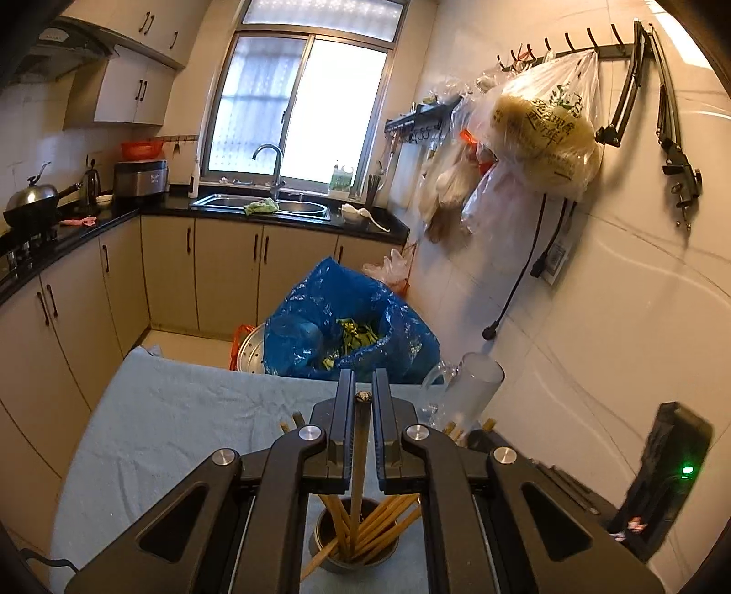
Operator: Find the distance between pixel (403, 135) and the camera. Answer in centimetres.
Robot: 138.7 cm.
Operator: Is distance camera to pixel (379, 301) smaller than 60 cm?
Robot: No
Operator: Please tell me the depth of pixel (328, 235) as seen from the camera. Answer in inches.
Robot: Maybe 52.2 in.
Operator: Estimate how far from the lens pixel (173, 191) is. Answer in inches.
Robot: Depth: 56.1 in.
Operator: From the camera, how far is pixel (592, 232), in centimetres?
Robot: About 39.1 cm from the camera.
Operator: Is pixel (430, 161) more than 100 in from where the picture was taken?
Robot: No
